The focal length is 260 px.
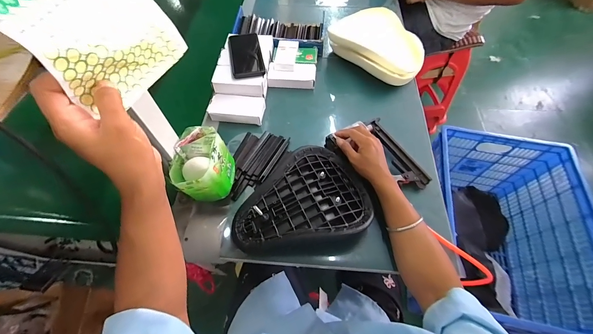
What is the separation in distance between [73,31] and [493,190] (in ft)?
5.465

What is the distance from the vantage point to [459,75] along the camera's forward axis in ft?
3.954

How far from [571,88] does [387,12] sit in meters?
1.797

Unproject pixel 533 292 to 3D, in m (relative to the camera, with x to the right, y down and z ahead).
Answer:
(0.979, 0.519, 1.053)

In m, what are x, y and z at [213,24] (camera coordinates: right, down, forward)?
(-0.346, -0.594, 1.066)

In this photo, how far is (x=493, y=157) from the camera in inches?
43.99

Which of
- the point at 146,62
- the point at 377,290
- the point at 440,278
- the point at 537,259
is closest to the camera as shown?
the point at 146,62

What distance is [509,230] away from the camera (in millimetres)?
1226

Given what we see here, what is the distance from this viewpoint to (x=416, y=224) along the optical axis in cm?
42.5

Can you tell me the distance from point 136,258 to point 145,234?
30 mm

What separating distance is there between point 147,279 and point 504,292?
4.626 feet

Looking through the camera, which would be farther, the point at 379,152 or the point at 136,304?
the point at 379,152

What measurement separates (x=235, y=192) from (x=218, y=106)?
0.728 ft

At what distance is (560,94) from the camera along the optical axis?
1.677m

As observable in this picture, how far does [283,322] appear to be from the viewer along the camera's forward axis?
0.525 m

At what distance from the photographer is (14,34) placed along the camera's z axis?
0.173 m

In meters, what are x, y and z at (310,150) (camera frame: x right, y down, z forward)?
(0.029, -0.033, 0.509)

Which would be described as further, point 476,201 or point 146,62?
point 476,201

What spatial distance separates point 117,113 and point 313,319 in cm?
49.1

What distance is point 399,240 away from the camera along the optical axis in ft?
1.416

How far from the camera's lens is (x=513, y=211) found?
4.052 feet

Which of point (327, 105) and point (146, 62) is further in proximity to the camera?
point (327, 105)

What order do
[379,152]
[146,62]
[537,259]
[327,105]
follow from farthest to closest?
[537,259], [327,105], [379,152], [146,62]
